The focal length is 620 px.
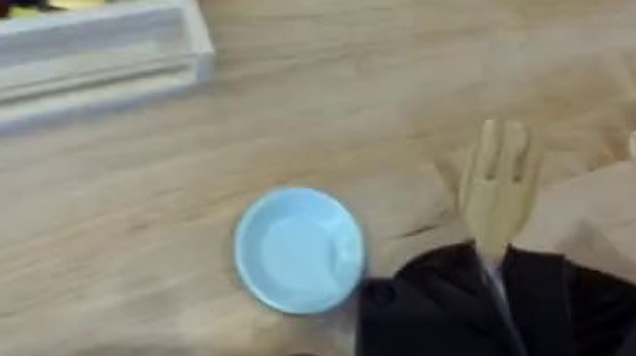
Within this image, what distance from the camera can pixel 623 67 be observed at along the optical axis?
20.06 inches

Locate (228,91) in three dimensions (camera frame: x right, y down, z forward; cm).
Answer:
(-5.7, -5.6, 41.3)

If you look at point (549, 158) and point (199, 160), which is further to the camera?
point (549, 158)

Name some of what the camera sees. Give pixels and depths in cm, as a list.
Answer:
- white bin [11,12]: 38.0 cm
- pale wooden fork [499,187]: 18.7 cm

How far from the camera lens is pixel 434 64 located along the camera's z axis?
0.463 metres

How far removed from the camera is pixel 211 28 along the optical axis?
42.8cm

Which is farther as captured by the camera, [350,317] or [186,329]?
[350,317]

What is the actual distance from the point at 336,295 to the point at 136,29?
0.200 m

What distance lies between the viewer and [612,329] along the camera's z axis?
0.151m

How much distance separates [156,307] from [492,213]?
22.7 centimetres

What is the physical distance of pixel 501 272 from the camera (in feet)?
0.572

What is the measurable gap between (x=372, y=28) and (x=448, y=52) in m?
0.060

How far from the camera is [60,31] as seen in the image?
1.189 ft

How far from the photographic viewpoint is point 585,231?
1.447 feet

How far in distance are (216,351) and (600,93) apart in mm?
357

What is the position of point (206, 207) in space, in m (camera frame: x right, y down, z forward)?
(-0.067, 0.018, 0.380)

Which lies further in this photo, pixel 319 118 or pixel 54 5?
pixel 319 118

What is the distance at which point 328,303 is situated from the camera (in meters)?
0.365
